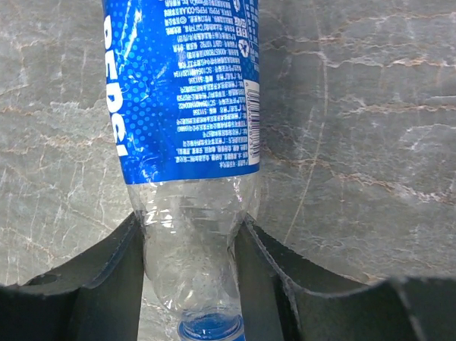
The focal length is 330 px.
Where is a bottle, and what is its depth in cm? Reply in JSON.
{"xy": [181, 48], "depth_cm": 11.5}
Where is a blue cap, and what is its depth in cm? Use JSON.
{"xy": [211, 334], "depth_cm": 13.4}
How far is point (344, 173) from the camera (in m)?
0.16
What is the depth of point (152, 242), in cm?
12.7
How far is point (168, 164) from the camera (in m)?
0.12
